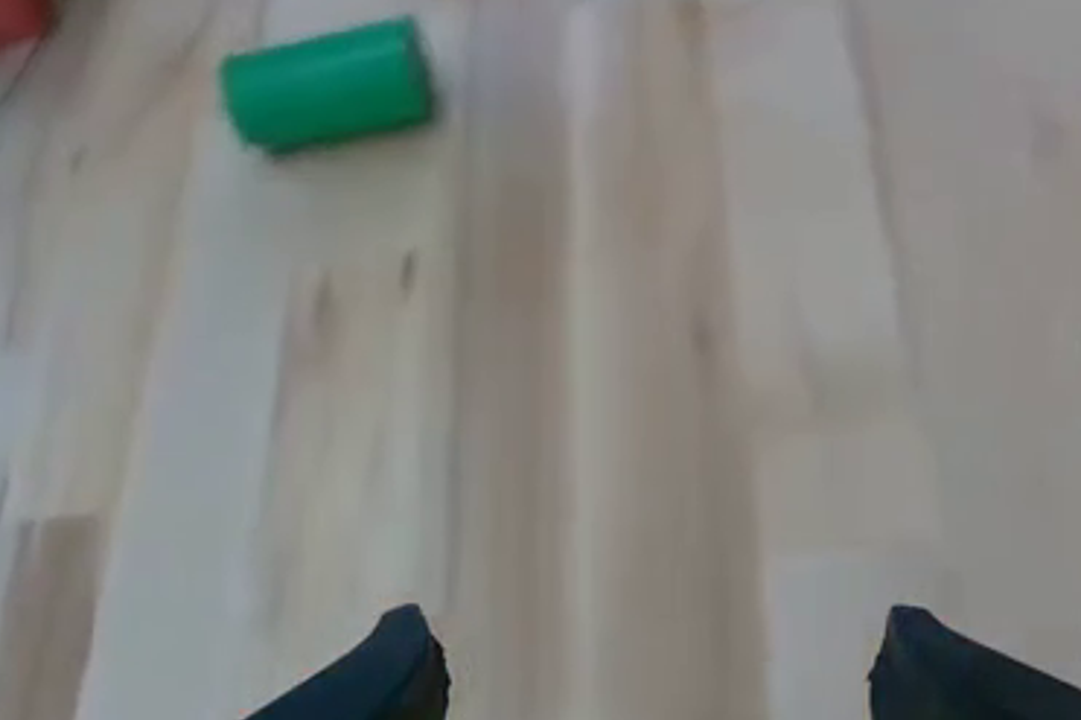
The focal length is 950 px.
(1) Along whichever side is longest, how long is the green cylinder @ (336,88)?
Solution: 2.5 in
